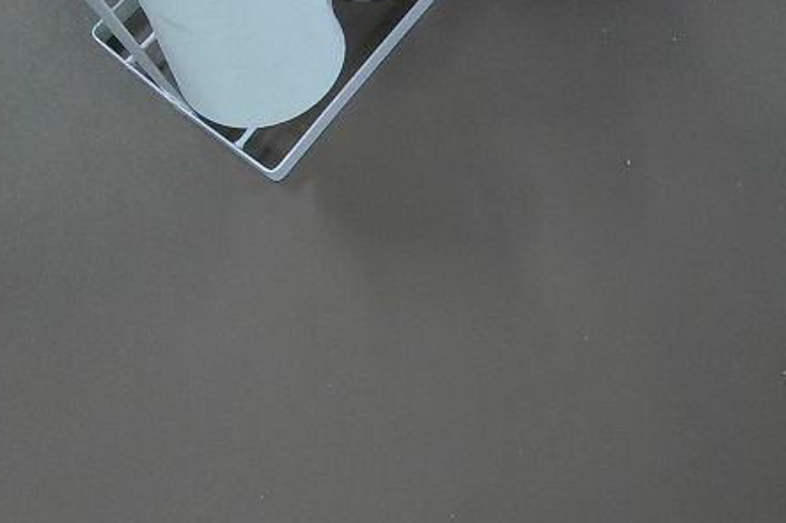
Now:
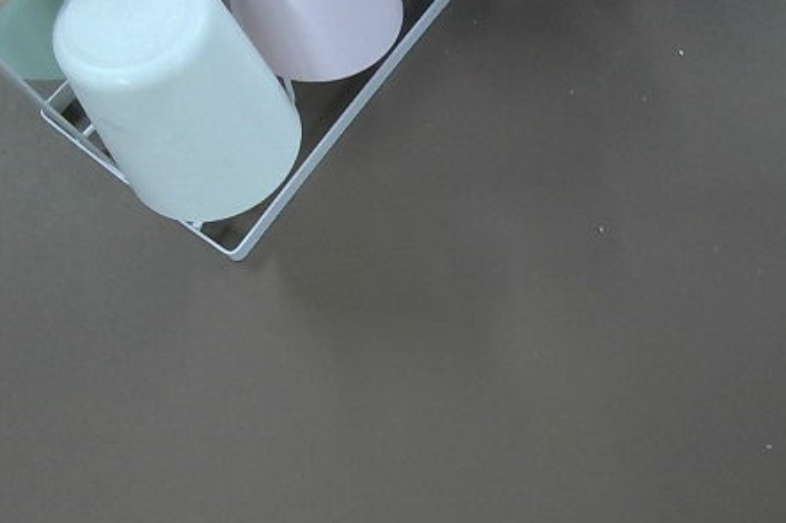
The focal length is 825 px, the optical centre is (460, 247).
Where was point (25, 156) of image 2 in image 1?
[76, 76]
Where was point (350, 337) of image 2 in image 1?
[382, 257]
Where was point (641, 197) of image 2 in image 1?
[668, 133]
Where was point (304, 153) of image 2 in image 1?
[346, 75]
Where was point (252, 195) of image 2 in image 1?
[298, 104]
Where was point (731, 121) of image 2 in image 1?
[759, 63]
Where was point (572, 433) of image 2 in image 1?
[593, 355]
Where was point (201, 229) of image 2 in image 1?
[244, 148]
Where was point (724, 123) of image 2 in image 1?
[752, 64]
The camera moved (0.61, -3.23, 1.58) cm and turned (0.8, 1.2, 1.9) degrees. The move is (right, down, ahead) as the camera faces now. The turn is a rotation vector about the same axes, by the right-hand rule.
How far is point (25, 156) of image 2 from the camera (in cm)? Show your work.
Same point in image 1: (76, 76)
Lens distortion: small
Corrected for the turn = (76, 76) rotated by (-0.8, -1.2, -1.9) degrees = (51, 100)
Disparity in y = 100 - 156 = -56 px
Pixels from centre = 100 - 247 = -147 px
Depth = (focal length * move down - pixels from centre * move ahead) / disparity = (825 * (-3.23) - (-147) * 1.58) / (-56) = (-2664.75 - (-232.26)) / (-56) = -2432.49 / (-56) = 43.4 cm
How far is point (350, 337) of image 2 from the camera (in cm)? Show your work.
Same point in image 1: (382, 257)
Lens distortion: small
Corrected for the turn = (382, 257) rotated by (-0.8, -1.2, -1.9) degrees = (365, 271)
Disparity in y = 271 - 337 = -66 px
Pixels from centre = 271 - 247 = 24 px
Depth = (focal length * move down - pixels from centre * move ahead) / disparity = (825 * (-3.23) - 24 * 1.58) / (-66) = (-2664.75 - 37.92) / (-66) = -2702.67 / (-66) = 40.9 cm
